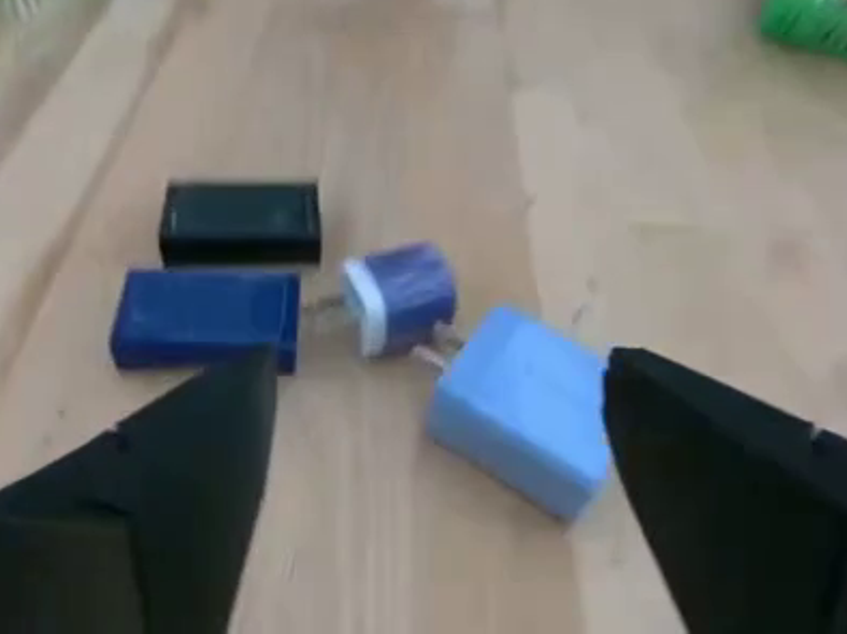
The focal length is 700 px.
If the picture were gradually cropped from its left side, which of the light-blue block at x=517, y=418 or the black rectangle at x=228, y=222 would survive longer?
the light-blue block
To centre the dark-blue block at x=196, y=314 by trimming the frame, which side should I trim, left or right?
right
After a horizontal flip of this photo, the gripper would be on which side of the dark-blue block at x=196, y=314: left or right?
left
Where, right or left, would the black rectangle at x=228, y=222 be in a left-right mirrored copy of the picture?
right
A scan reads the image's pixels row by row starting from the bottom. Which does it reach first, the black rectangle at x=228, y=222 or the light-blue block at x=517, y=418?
the light-blue block
